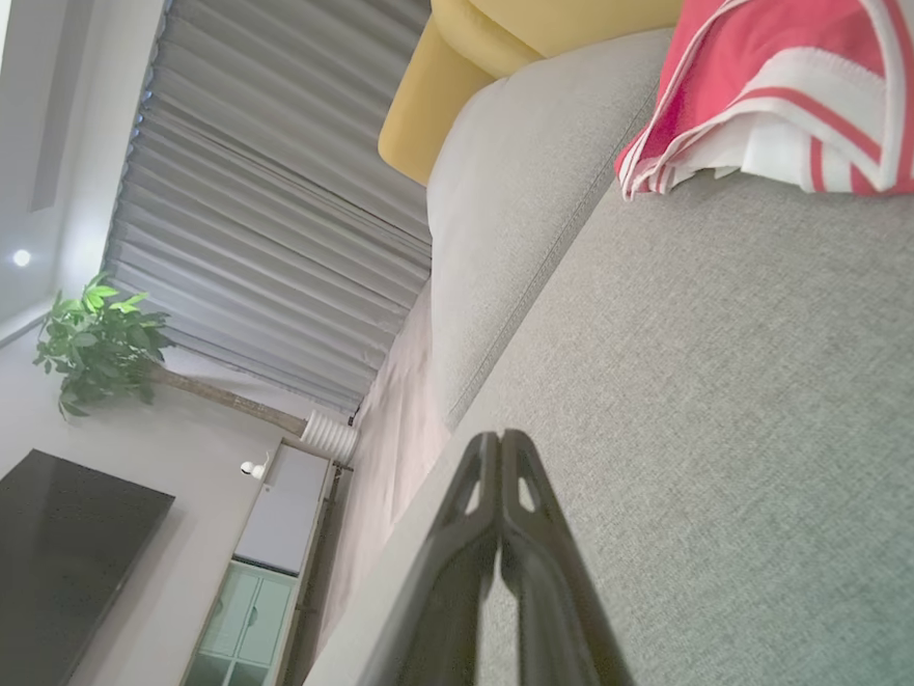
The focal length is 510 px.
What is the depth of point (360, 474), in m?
2.96
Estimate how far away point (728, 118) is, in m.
0.19
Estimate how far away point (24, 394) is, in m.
2.84
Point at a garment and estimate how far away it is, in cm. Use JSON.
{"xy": [825, 86], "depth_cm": 14.6}
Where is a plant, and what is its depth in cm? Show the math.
Position in the image: (102, 344)
Edges: (80, 416), (119, 292)
Apparent span = √((119 - 80)² + (416 - 292)²) = 130 px
Real span ≈ 80.0 cm
Distance from the camera = focal length · real span / apparent span = 510 · 80.0 / 130 = 313.8 cm
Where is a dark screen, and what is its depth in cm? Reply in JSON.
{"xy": [6, 584], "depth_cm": 202.5}
